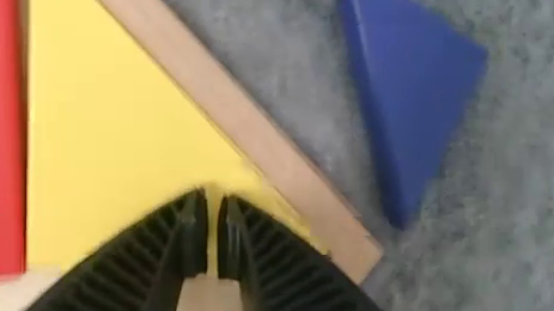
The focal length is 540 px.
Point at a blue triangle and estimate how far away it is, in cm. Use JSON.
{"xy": [408, 85], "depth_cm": 13.1}
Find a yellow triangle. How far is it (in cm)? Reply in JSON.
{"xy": [120, 121], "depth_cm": 12.1}
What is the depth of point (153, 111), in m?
0.122
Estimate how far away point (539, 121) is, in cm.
15.0
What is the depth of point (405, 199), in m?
0.134
